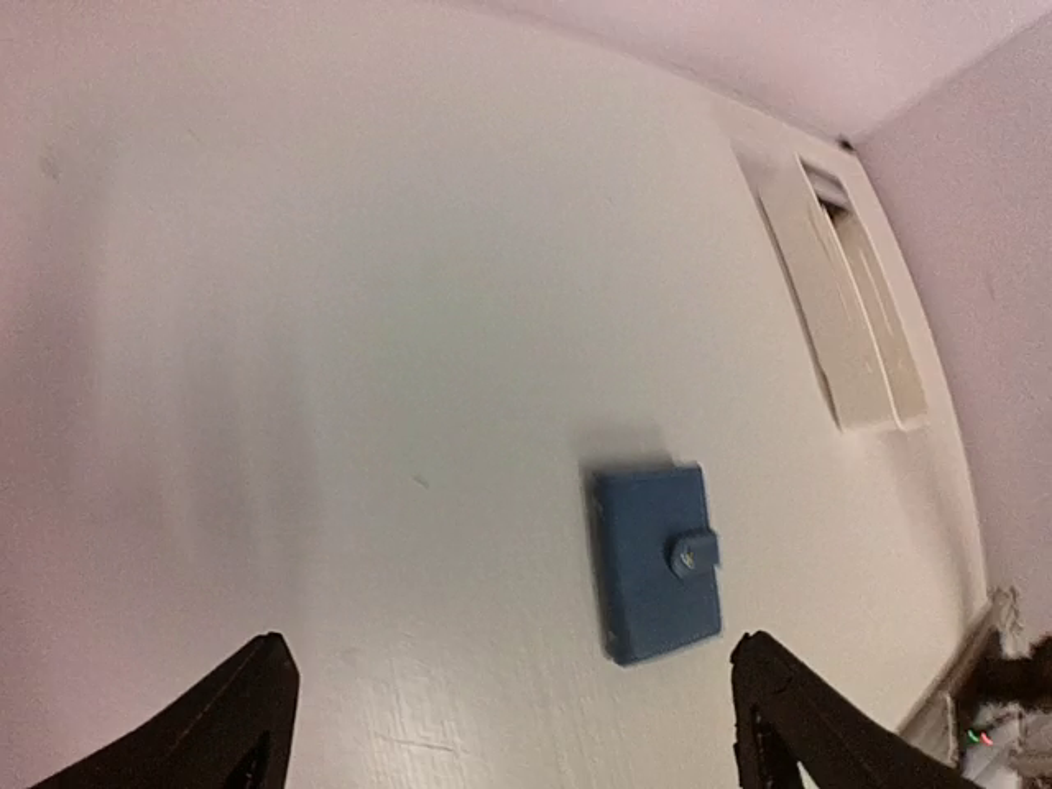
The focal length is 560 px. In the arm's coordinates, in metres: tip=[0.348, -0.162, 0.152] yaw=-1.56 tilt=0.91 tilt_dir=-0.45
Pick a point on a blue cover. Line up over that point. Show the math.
Blue cover: pixel (655, 541)
Going straight down, the gripper lands at: (333, 611)
Error right in the picture ≈ 0.162 m
Error up in the picture ≈ 0.035 m
Picture right, in the arm's axes = (cos(yaw), sin(yaw)) = (cos(-1.56), sin(-1.56)) = (0.011, -1.000)
Picture up, in the arm's axes = (-sin(yaw), cos(yaw)) = (1.000, 0.011)
Move = error right × picture right + error up × picture up = 0.162 × (0.011, -1.000) + 0.035 × (1.000, 0.011) = (0.037, -0.162) m
New position = tip + move = (0.348, -0.162) + (0.037, -0.162) = (0.385, -0.324) m
Length of the move = √(0.037² + (-0.162)²) = 0.166 m
Lined up before moving (within 0.02 m)? 0.166 ≥ 0.02, so no
